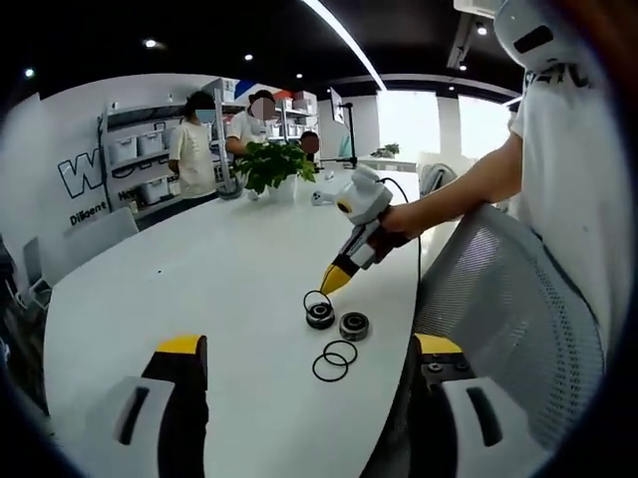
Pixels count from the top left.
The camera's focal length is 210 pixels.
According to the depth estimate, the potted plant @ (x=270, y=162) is 0.84 m from the camera.
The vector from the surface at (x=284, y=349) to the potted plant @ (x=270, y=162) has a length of 0.77 m.
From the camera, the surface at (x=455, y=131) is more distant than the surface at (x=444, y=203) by 3.68 m.
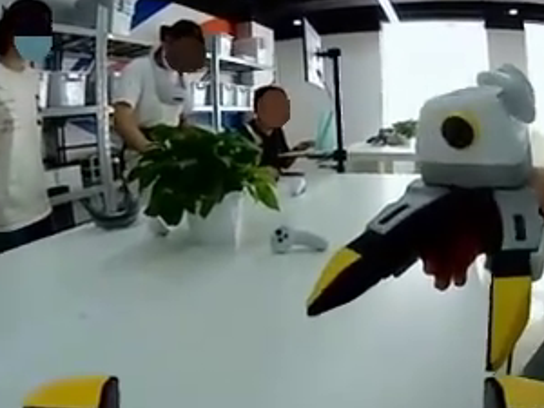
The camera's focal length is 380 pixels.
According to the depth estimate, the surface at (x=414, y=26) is 5.06 m from the camera.
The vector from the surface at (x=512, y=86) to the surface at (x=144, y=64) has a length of 1.69 m.
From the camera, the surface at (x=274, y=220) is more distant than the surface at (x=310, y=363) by 0.71 m.
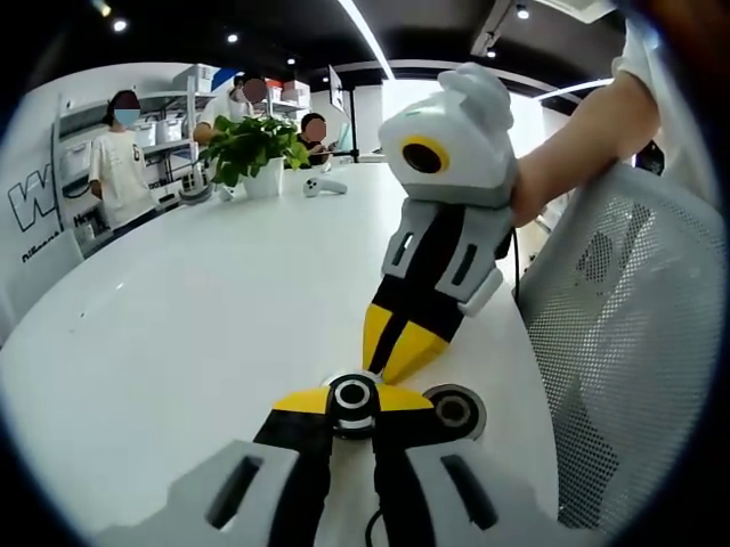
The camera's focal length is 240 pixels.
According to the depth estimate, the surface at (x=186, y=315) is 0.21 m from the camera.
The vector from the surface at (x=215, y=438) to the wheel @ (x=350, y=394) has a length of 0.09 m.
